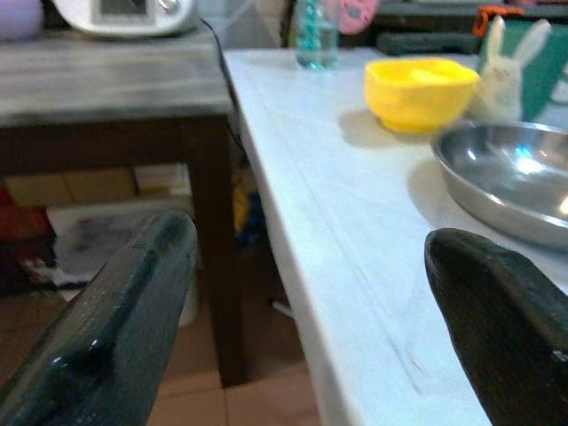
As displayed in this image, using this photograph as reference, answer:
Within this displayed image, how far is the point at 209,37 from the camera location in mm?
751

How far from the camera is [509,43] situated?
1.159 ft

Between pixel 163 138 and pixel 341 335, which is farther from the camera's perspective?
pixel 163 138

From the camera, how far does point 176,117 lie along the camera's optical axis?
0.453m

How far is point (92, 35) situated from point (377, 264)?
0.796 m

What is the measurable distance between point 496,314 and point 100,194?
1.054 m

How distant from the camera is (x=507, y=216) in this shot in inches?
8.59

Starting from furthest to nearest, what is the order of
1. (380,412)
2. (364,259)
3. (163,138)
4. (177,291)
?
(163,138) > (364,259) > (380,412) > (177,291)

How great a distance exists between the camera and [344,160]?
32.5 cm

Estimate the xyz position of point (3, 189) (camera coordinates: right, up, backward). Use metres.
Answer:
(-0.751, 0.065, -0.947)

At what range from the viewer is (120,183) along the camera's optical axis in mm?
967

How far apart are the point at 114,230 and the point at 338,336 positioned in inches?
34.68

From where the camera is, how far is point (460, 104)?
0.334 m

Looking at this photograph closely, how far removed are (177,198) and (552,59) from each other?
0.887 metres

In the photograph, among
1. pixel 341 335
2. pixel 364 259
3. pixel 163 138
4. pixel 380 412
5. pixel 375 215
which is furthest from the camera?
pixel 163 138

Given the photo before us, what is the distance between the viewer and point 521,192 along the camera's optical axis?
0.273 meters

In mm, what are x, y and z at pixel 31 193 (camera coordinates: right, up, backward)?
(-663, 52, -926)

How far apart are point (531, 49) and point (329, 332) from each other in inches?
12.96

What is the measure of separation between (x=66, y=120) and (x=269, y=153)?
26.3 cm

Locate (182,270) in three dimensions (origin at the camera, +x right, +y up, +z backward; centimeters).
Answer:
(-2.6, -1.4, -8.9)

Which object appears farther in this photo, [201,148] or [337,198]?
[201,148]

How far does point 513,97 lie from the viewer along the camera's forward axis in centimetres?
35.4

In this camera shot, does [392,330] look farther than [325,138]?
No
